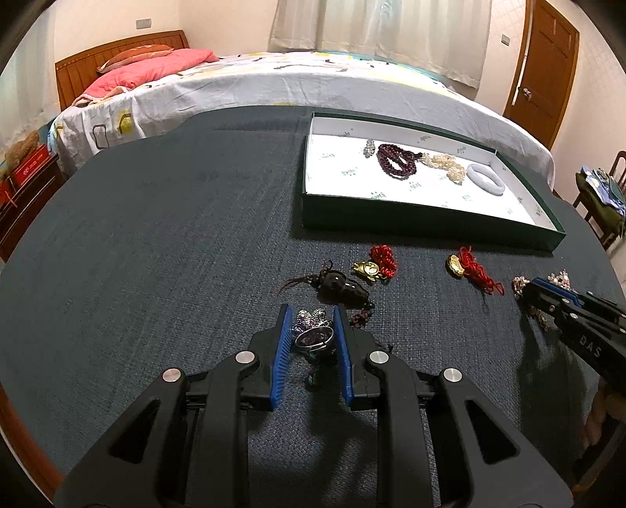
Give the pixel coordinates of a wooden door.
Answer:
(544, 63)

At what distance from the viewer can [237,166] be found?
25.4 cm

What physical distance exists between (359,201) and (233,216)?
106 mm

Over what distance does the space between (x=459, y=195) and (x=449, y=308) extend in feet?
0.535

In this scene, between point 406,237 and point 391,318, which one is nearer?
point 391,318

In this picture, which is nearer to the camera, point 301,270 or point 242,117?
point 301,270

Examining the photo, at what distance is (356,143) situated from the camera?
30.7 centimetres

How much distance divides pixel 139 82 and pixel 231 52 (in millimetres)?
1158

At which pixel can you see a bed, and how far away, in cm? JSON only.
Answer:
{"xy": [274, 86], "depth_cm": 47.3}

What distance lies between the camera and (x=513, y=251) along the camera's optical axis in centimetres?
19.3

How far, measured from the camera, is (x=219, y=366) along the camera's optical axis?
7.1 cm

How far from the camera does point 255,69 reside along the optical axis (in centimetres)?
53.1

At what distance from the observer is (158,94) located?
480mm

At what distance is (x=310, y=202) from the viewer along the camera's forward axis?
0.549ft

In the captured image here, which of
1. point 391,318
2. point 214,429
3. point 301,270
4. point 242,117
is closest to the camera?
point 214,429

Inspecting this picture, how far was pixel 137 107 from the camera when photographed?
495mm

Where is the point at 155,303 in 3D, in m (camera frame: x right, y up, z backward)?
(-0.109, -0.035, -0.138)

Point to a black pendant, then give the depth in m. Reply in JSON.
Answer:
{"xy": [342, 289], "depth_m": 0.144}

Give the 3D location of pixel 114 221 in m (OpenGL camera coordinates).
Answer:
(-0.209, 0.033, -0.188)

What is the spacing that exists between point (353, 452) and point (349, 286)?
98 mm
